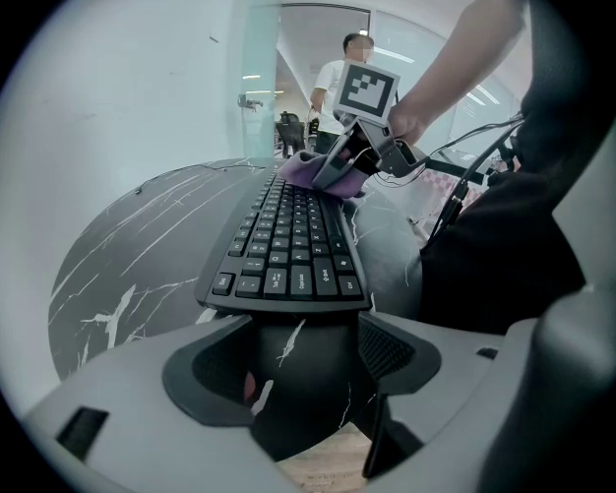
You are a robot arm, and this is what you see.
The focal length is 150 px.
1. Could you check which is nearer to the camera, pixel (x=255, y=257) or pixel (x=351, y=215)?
pixel (x=255, y=257)
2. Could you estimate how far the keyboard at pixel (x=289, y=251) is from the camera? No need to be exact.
5 inches
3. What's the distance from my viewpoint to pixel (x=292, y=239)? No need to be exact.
6 inches
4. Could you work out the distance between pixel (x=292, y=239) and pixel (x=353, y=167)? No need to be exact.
6 inches
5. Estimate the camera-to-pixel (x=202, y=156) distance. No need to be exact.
24 inches
